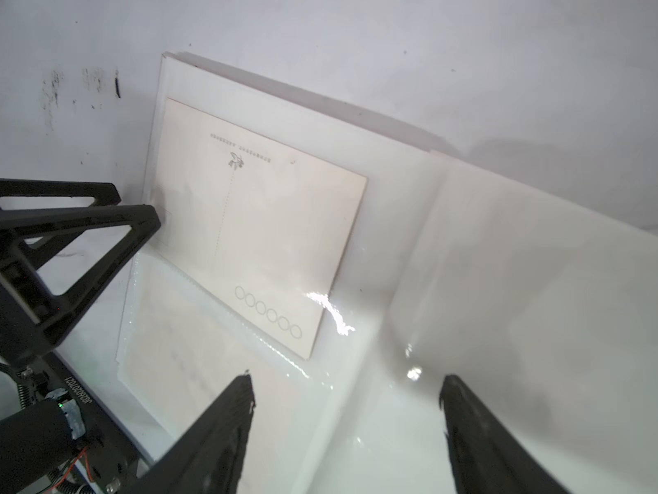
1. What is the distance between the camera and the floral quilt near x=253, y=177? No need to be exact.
floral quilt not visible
2. What's the depth to point x=61, y=326? No need to be exact.
0.14 m
3. Give an estimate of the distance between point x=591, y=186 and point x=242, y=152. No need to be exact.
0.16 m
4. distance camera the cream card near x=266, y=222
No need to be exact.
0.15 m
